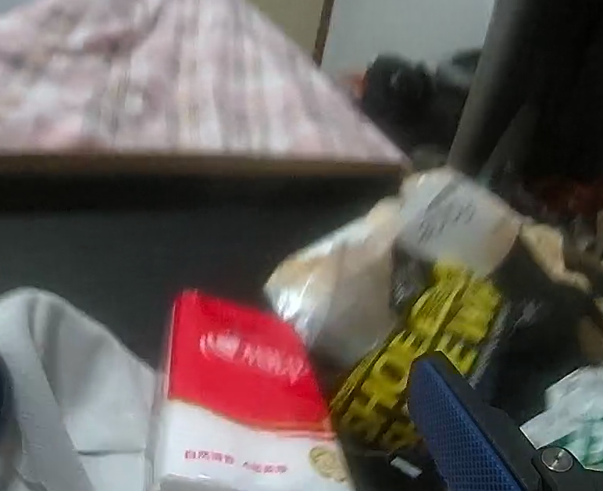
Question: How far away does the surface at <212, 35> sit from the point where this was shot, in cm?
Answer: 55

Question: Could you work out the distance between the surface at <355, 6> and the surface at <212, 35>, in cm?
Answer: 187

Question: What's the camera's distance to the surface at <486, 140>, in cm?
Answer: 121

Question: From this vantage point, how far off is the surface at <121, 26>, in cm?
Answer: 46

